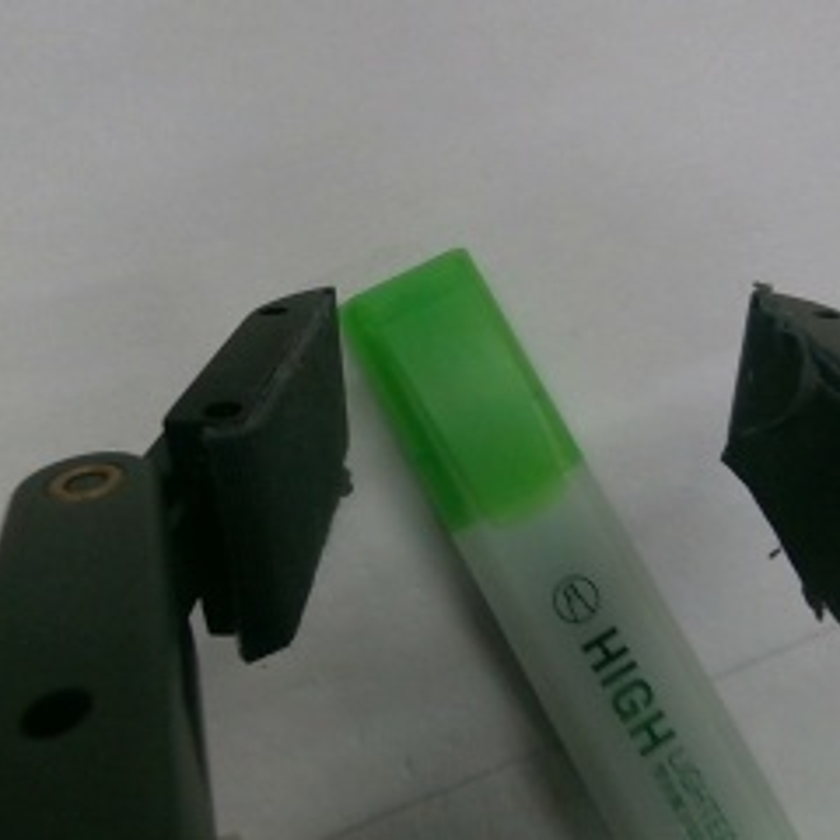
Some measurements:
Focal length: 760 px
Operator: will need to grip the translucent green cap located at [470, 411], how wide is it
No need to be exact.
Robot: About 22 mm.
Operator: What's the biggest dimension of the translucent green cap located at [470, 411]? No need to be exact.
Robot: About 40 mm.
